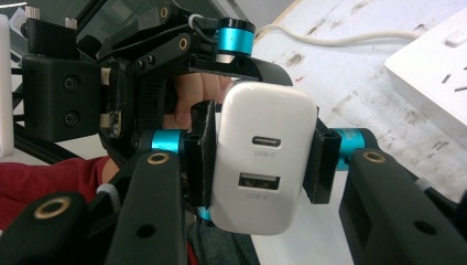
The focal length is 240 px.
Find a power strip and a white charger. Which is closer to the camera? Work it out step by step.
Power strip: at (426, 66), depth ≈ 17.2 cm
White charger: at (270, 112), depth ≈ 8.8 cm
Comparison: 8.8 < 17.2
Answer: white charger
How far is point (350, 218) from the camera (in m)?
0.075
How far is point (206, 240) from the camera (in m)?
0.350
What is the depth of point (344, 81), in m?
0.263
